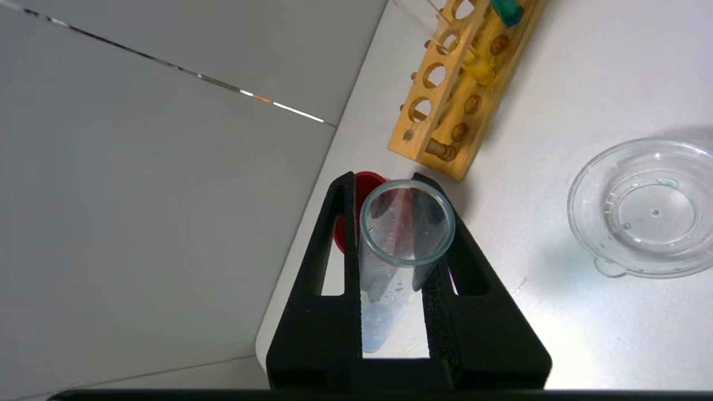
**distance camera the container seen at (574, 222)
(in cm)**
~27.4 cm

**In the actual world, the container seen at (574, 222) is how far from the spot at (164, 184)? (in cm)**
~40.4 cm

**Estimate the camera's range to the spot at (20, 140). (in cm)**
~31.0 cm

